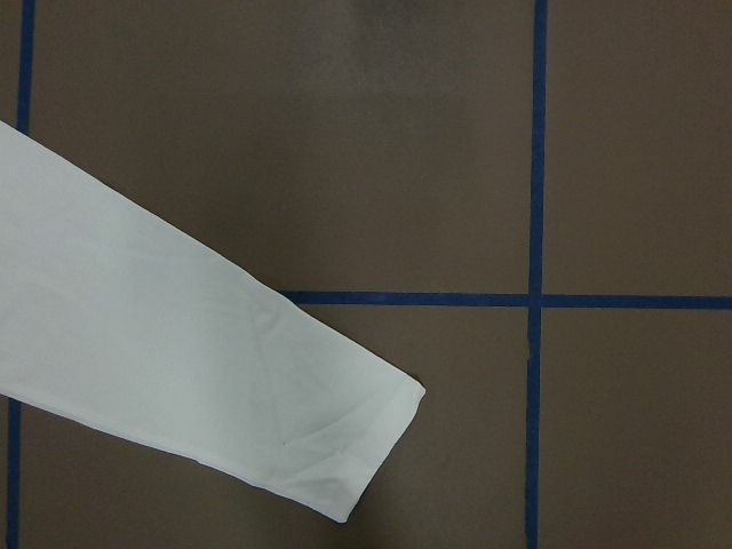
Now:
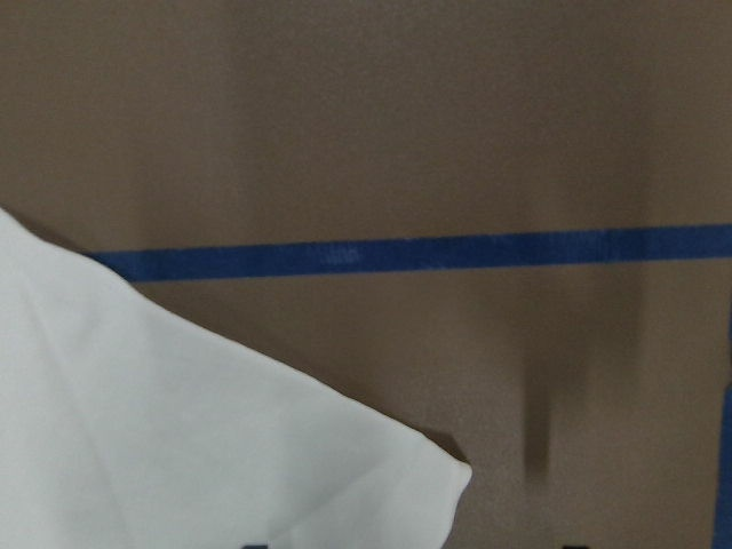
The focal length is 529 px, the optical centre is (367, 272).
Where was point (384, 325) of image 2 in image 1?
[393, 327]
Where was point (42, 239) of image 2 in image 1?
[258, 285]
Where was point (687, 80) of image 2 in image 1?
[508, 240]
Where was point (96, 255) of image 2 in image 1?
[279, 292]
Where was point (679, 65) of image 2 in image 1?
[504, 235]
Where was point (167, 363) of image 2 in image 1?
[303, 338]
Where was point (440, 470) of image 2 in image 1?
[413, 390]
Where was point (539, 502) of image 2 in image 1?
[454, 408]
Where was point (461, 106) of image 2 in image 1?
[426, 245]
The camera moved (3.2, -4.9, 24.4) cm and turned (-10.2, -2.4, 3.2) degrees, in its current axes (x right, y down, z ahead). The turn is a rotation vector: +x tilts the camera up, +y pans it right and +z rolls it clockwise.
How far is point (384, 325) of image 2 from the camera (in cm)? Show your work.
Match in image 1: (393, 327)
Lens distortion: small
Corrected for the turn = (393, 327) rotated by (10.2, 2.4, -3.2) degrees = (416, 230)
Disparity in y = 230 - 325 = -95 px
Pixels from centre = 230 - 272 = -42 px
Depth = (focal length * move down - pixels from centre * move ahead) / disparity = (529 * (-4.9) - (-42) * 24.4) / (-95) = (-2592.1 - (-1024.8)) / (-95) = -1567.3 / (-95) = 16.5 cm
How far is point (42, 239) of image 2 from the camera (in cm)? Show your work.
Match in image 1: (258, 285)
Lens distortion: small
Corrected for the turn = (258, 285) rotated by (10.2, 2.4, -3.2) degrees = (278, 196)
Disparity in x = 278 - 42 = 236 px
Pixels from centre = 278 - 367 = -89 px
Depth = (focal length * move right - pixels from centre * move ahead) / disparity = (529 * 3.2 - (-89) * 24.4) / 236 = (1692.8 - (-2171.6)) / 236 = 3864.4 / 236 = 16.4 cm
